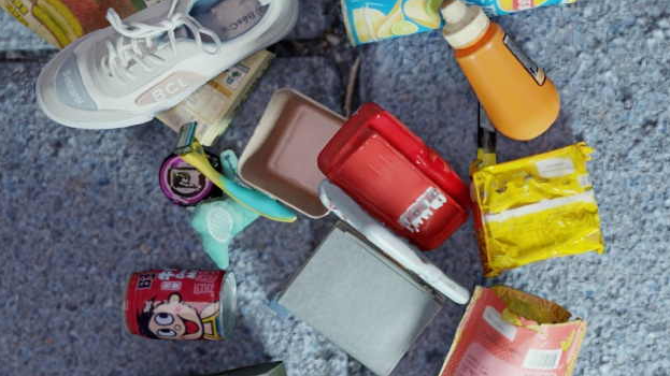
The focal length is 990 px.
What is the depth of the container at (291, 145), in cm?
89.2
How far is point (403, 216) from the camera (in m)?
0.797
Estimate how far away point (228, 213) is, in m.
0.904
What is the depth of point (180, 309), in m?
0.892
